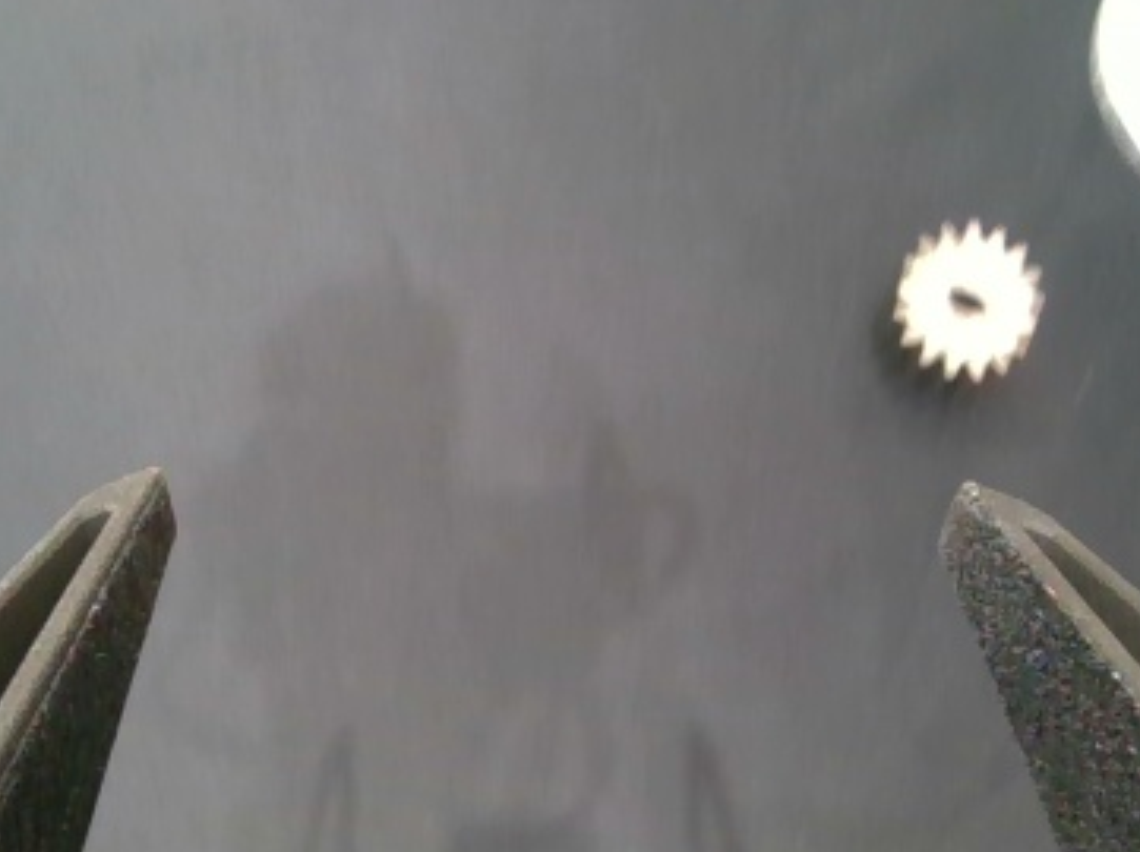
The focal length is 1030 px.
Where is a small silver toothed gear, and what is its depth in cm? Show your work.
Position in the image: (967, 298)
Edges: (902, 283), (1035, 322)
Size in the image = √((1035 − 902)² + (322 − 283)²) = 139 px
Actual size ≈ 4.1 cm
Distance from the camera = focal length × actual size ÷ size in the image = 1030 × 4.1 ÷ 139 = 30.4 cm
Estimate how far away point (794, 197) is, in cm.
34.2
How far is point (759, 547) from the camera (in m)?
0.315
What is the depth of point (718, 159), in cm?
34.5
